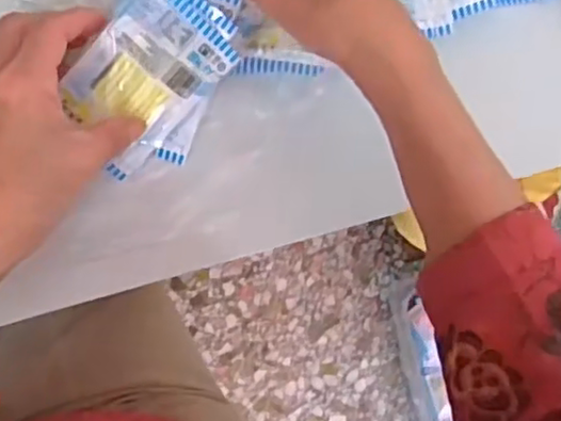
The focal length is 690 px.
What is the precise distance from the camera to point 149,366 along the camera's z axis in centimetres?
50.9

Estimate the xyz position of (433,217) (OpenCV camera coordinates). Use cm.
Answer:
(7.6, 0.5, 35.8)

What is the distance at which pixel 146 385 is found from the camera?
50.5 cm

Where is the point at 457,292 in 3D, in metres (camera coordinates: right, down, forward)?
(0.088, 0.043, 0.360)

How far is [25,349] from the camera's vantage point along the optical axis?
1.723 feet

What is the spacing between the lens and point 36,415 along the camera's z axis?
19.61 inches

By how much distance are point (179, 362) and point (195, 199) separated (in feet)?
0.62

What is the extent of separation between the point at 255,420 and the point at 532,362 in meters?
0.83

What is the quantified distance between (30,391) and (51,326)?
0.05 meters

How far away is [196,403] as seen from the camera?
513 mm

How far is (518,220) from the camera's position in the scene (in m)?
0.34

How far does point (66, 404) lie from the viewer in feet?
1.63

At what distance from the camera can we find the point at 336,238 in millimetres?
1168

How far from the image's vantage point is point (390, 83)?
33.3cm

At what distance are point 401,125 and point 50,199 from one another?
0.18 metres

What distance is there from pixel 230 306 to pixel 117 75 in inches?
29.60

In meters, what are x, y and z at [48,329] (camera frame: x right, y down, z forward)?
(-0.181, 0.093, 0.522)
